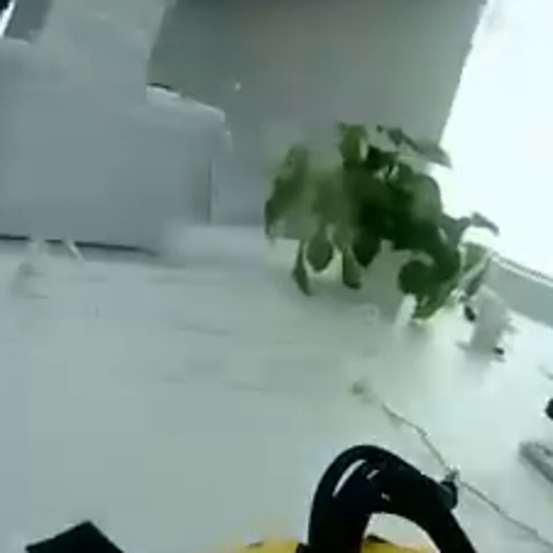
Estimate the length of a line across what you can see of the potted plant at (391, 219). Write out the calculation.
True size ~ 35.7 cm
Opposite edges: (271, 191), (464, 237)
Apparent size = sqrt((464 - 271)**2 + (237 - 191)**2) = 198 px
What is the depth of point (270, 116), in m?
3.20
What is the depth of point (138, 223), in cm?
73.2
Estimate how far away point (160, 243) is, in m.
0.78
